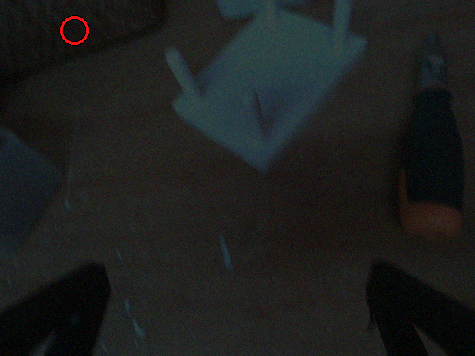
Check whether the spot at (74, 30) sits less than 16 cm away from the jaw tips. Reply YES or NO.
NO
